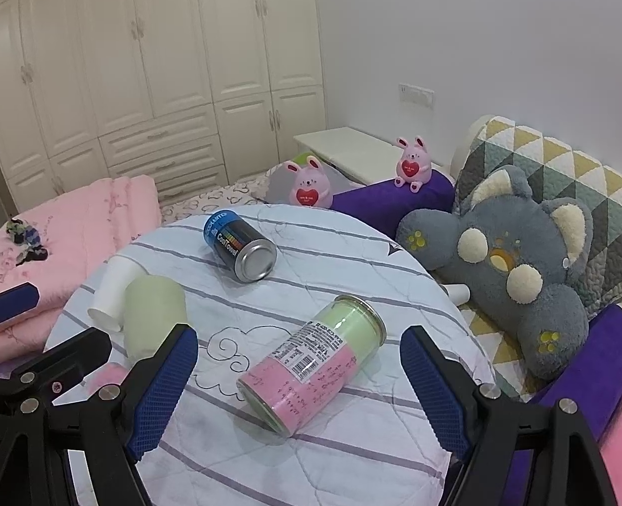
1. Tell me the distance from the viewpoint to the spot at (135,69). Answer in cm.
141.1
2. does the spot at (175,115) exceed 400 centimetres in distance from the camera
no
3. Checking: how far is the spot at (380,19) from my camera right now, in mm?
1221
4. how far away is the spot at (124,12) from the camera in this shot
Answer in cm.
116.2
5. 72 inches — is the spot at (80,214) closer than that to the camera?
yes
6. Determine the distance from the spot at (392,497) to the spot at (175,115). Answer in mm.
2072
